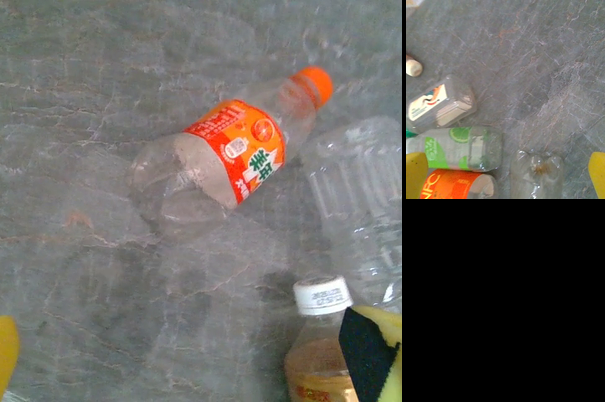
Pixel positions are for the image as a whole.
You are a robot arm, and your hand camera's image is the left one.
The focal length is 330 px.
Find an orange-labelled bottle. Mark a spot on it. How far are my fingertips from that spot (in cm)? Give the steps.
Where the fingertips would meet: at (177, 323), depth ≈ 9.4 cm
Orange-labelled bottle: at (233, 154), depth ≈ 18.3 cm
Ahead = object depth - fingertip depth = 18.3 - 9.4 = 8.9 cm
Right of the fingertips ≈ 3.2 cm
Down from the fingertips ≈ -6.1 cm
Distance = sqrt(ahead^2 + right^2 + down^2) = sqrt(8.9^2 + 3.2^2 + (-6.1)^2) = 11.3 cm
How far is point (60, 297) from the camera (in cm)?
21.5
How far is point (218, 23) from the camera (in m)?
0.260
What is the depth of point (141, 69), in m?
0.247
